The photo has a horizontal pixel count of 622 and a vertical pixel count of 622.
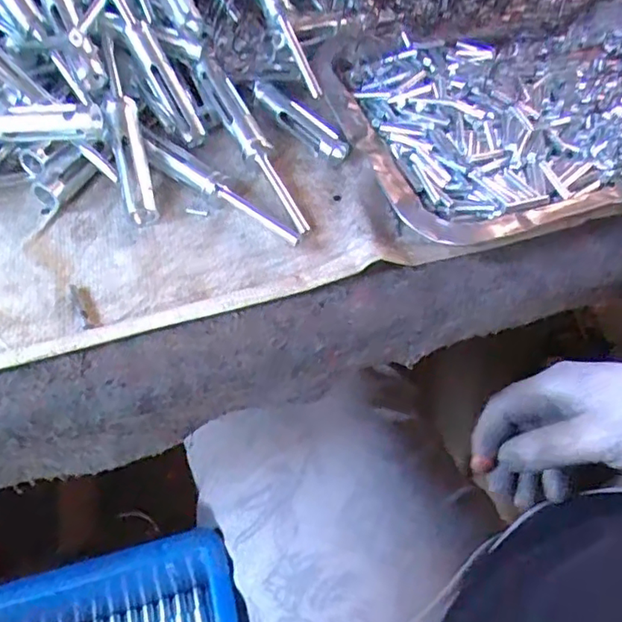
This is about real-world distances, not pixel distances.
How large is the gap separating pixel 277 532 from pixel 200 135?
0.250 metres

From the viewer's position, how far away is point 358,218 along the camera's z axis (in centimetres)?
31.2

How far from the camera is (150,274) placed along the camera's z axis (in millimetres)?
296

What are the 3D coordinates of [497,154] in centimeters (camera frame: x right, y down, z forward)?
(10.6, -8.9, 32.4)

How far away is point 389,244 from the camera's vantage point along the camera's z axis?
1.017 ft

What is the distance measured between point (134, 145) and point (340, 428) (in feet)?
0.735

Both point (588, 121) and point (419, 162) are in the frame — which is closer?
point (419, 162)

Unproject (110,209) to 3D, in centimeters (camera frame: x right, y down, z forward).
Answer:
(-11.3, -5.7, 32.1)

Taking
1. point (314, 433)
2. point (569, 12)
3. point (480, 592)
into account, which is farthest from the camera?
point (569, 12)

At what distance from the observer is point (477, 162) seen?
0.318 metres

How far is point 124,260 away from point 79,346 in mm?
55

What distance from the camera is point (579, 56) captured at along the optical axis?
0.424 m

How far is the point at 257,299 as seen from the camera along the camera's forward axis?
0.285 metres

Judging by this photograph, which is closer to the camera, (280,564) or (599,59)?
(280,564)

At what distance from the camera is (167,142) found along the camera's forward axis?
0.333 m

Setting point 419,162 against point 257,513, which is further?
point 257,513

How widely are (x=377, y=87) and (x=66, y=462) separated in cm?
27.9

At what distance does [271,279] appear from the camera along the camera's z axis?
29.6 centimetres

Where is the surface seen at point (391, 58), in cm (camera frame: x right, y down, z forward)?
(5.2, -16.3, 36.9)

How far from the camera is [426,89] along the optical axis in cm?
34.6

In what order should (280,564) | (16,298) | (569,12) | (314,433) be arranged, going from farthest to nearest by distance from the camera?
1. (569,12)
2. (314,433)
3. (280,564)
4. (16,298)

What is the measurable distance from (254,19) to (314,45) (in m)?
0.041
